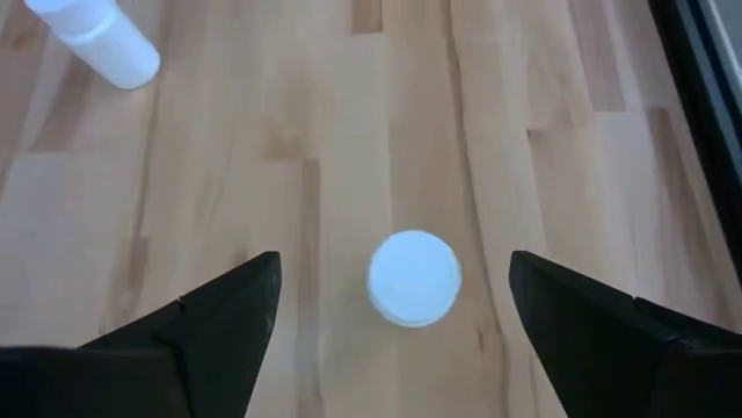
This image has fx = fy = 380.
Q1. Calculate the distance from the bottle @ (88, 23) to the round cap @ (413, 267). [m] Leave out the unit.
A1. 0.237

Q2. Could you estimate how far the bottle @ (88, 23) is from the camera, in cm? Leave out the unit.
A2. 22.1

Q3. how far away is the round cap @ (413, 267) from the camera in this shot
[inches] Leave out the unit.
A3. 5.9

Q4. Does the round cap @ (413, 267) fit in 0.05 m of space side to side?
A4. Yep

